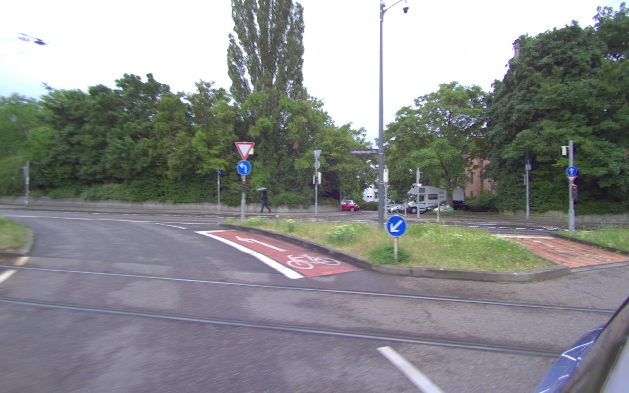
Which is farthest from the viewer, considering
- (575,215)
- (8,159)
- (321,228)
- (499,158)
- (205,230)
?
(8,159)

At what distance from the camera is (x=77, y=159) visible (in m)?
27.5

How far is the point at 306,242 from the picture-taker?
8.49 meters

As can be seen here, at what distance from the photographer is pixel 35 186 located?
1054 inches

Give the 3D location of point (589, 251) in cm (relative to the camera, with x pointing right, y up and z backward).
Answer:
(700, -142, -817)

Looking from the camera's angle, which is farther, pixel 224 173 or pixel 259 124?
pixel 224 173

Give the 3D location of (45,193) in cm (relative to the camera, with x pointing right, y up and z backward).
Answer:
(-2189, -7, -2684)

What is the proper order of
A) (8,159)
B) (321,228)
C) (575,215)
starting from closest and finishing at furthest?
(321,228) → (575,215) → (8,159)

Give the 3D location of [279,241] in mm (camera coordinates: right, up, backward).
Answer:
(-845, -1297, -9071)

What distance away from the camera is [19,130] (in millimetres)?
38214

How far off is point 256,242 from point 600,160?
19.6 meters

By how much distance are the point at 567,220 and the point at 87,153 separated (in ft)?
109

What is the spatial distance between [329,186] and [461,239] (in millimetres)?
20579

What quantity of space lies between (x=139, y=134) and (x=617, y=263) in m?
30.2

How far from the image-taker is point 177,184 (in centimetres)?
2468

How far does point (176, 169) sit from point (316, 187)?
1062 centimetres

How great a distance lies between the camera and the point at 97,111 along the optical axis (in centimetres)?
2424

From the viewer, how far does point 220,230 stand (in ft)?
36.6

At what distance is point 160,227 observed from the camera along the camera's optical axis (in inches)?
463

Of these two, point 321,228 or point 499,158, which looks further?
point 499,158

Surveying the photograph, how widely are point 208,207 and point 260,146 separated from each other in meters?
5.99

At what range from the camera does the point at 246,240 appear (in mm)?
9044
